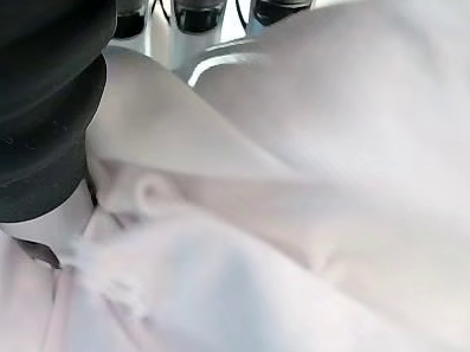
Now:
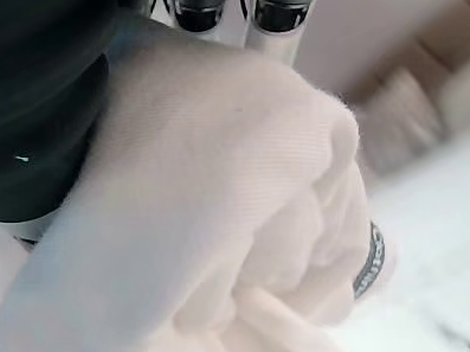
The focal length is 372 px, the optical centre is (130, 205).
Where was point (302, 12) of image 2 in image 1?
on the gripper
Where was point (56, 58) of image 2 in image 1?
on the gripper
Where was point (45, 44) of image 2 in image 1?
on the gripper
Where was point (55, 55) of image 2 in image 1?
on the gripper
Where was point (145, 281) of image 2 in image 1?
out of view
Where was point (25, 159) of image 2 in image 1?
on the gripper
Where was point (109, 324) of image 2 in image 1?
out of view
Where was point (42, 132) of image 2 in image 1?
on the gripper
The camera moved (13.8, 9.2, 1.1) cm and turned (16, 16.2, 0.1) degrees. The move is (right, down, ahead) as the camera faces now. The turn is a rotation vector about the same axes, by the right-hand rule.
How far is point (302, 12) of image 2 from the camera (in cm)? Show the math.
Match in image 1: it moves with the camera, so can't triangulate
Estimated depth: about 9.8 cm
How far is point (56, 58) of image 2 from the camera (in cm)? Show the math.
Match in image 1: it moves with the camera, so can't triangulate
Estimated depth: about 6.2 cm
